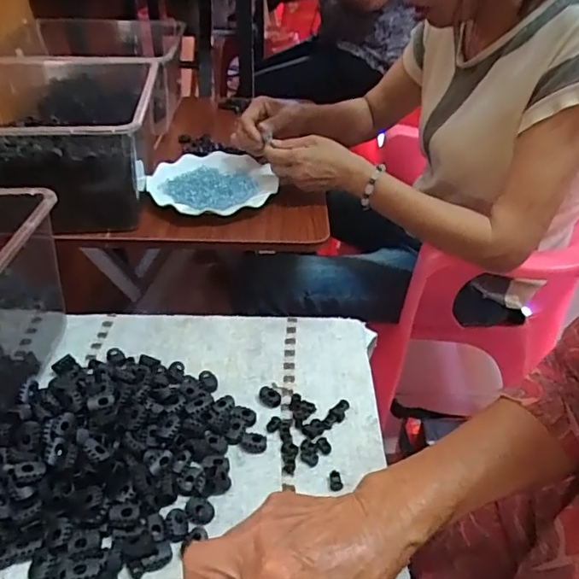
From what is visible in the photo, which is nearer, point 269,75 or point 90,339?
point 90,339

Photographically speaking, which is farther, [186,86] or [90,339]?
[186,86]

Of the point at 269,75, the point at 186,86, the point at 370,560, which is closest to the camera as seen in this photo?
the point at 370,560

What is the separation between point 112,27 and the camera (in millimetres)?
1020

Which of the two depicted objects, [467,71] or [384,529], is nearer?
[384,529]

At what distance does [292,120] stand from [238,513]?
56.0 centimetres

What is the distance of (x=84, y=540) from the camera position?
370mm

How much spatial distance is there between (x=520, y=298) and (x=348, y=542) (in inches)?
25.73

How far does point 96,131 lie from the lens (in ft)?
1.891

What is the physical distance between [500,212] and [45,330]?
0.553 m

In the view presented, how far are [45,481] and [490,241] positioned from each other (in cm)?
55.4

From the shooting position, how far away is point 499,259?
67.2 cm

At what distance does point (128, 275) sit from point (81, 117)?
0.407m

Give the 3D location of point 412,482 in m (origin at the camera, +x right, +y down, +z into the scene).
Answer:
(0.079, 0.124, 0.337)

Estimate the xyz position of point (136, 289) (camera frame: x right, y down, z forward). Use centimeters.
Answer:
(-24.0, 0.1, 82.2)

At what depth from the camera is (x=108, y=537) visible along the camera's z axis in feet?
1.262

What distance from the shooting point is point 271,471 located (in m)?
0.436

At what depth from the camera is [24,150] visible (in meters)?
0.621

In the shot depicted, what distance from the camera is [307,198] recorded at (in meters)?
0.756

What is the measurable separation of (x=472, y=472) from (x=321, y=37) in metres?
1.200

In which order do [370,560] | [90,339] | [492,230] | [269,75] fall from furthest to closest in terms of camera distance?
[269,75], [492,230], [90,339], [370,560]

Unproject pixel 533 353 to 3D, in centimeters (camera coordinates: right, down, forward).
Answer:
(42.9, 11.2, 92.3)

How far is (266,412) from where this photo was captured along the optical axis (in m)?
0.481
